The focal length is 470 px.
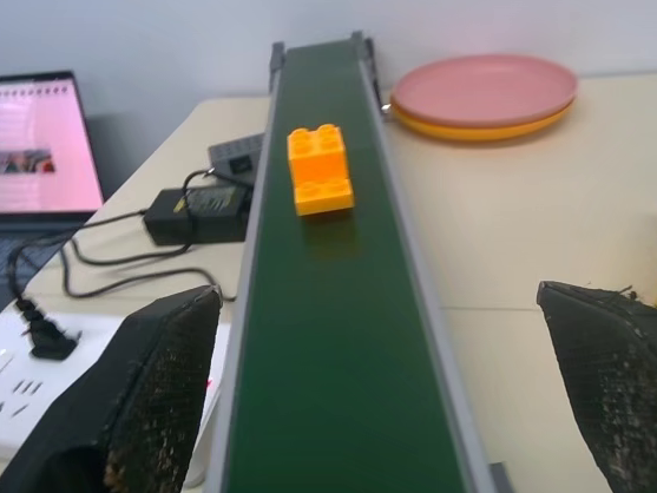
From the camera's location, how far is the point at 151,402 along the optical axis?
67 mm

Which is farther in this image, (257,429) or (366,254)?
(366,254)

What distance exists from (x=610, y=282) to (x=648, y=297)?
0.024 meters

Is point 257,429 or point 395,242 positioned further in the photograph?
point 395,242

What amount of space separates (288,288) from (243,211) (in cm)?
18.1

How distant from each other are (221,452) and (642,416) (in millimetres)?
142

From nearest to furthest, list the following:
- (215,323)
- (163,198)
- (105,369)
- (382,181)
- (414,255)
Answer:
(105,369)
(215,323)
(414,255)
(382,181)
(163,198)

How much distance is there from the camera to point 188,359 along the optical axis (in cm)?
8.1

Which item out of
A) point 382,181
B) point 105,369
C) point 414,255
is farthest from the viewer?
point 382,181

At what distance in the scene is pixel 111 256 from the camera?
423mm

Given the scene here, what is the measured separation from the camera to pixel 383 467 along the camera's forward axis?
154 millimetres

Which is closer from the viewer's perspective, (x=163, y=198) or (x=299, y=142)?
(x=299, y=142)

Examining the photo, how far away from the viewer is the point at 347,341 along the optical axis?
0.659ft

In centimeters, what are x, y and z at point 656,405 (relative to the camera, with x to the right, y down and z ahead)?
(4.7, 2.3, 6.3)

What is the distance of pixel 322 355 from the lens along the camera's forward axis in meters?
0.197

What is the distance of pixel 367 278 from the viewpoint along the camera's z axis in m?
0.233

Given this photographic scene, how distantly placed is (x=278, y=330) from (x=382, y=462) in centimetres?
7.9

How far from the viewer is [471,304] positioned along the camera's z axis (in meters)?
0.305

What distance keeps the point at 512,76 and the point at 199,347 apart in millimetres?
586

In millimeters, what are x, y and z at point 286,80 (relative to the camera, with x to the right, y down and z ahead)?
(-47, -183, 517)

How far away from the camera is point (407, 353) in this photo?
0.627 feet

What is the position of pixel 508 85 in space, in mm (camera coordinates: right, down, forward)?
(215, -193, 550)
